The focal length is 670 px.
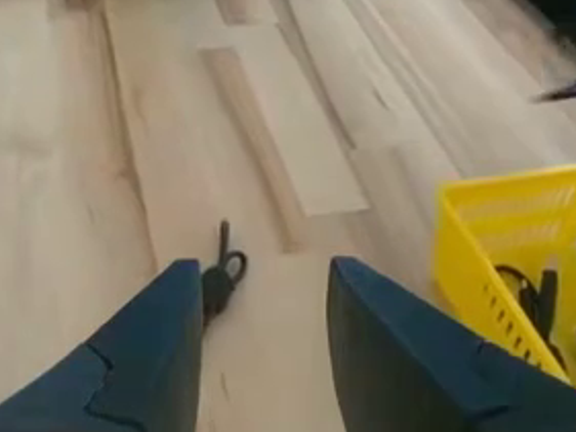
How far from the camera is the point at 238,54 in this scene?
50.1cm

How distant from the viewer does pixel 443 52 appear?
0.55 metres

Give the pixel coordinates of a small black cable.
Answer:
[218, 281]

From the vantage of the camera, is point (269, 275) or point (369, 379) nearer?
point (369, 379)

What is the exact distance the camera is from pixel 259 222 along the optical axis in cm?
39.0

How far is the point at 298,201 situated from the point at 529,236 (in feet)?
0.43

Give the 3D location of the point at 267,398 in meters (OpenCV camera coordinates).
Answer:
(-0.011, 0.085, 0.318)

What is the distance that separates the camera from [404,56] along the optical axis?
53.2 centimetres

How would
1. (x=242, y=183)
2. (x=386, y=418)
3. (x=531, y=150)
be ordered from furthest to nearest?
(x=531, y=150)
(x=242, y=183)
(x=386, y=418)

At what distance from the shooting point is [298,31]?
0.54 meters

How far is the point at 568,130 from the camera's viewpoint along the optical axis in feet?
1.64

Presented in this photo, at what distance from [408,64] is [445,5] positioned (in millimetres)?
110

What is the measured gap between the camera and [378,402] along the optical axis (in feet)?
0.29

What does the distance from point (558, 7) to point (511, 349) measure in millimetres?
150

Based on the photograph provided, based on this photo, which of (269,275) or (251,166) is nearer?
(269,275)

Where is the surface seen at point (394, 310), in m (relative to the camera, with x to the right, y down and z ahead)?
(0.013, 0.012, 0.088)

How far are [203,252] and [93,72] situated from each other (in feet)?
0.58

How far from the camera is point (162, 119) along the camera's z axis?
0.44m
